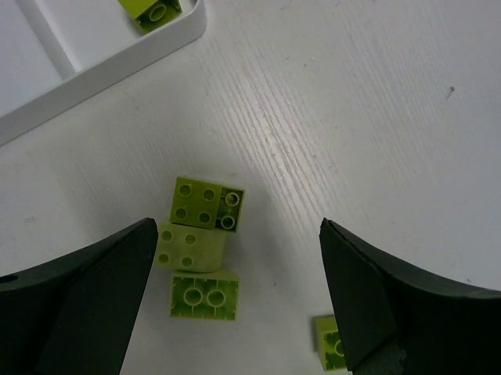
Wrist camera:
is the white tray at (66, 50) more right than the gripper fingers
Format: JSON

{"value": false}

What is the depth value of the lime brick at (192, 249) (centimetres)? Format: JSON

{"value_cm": 21.1}

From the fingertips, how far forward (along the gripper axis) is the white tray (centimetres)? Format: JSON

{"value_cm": 12.8}

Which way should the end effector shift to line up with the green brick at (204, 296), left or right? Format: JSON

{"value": "left"}

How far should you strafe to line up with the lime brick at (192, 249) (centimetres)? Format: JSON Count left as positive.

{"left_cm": 3.4}

